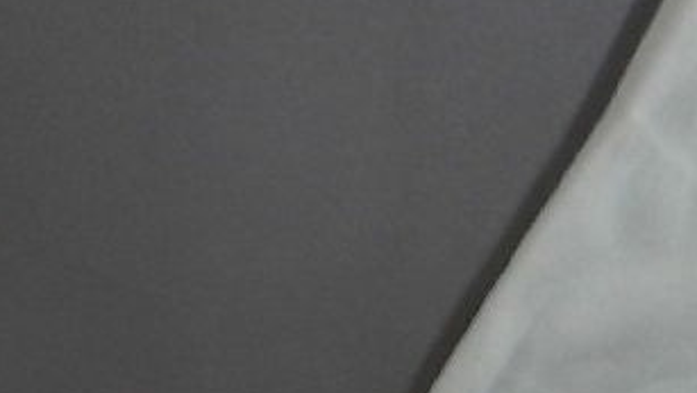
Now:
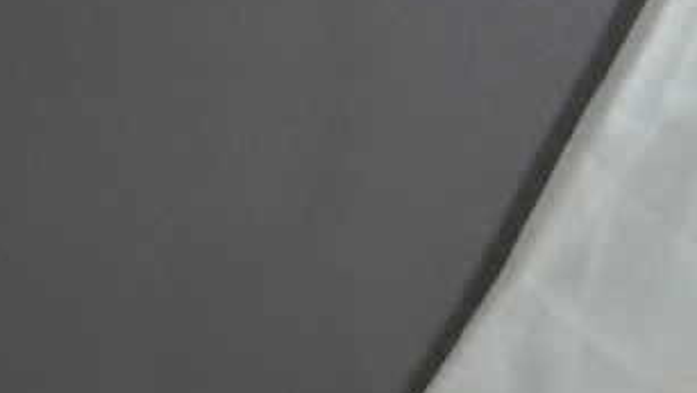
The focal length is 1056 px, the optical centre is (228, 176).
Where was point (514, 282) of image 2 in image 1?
[619, 121]
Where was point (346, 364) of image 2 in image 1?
[437, 208]
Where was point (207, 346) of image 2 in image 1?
[288, 186]
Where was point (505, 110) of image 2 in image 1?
out of view
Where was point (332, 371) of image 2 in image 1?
[422, 215]
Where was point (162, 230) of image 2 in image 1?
[238, 59]
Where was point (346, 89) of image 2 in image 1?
out of view
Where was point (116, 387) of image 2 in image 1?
[191, 229]
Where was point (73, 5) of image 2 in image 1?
out of view
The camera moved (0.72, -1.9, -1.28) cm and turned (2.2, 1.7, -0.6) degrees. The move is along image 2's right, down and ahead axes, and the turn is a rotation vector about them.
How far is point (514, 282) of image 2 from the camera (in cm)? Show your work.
Match in image 1: (619, 121)
Lens distortion: small
Corrected for the turn = (619, 121) rotated by (-2.2, -1.7, 0.6) degrees = (584, 166)
Disparity in y = 166 − 282 = -116 px
Pixels from centre = 166 − 176 = -10 px
Depth = (focal length × move down − pixels from centre × move ahead) / disparity = (1056 × (-1.9) − (-10) × (-1.28)) / (-116) = (-2006.4 − 12.8) / (-116) = -2019.2 / (-116) = 17.4 cm
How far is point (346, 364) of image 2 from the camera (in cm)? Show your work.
Match in image 1: (437, 208)
Lens distortion: small
Corrected for the turn = (437, 208) rotated by (-2.2, -1.7, 0.6) degrees = (404, 250)
Disparity in y = 250 − 364 = -114 px
Pixels from centre = 250 − 176 = 74 px
Depth = (focal length × move down − pixels from centre × move ahead) / disparity = (1056 × (-1.9) − 74 × (-1.28)) / (-114) = (-2006.4 − (-94.72)) / (-114) = -1911.68 / (-114) = 16.8 cm
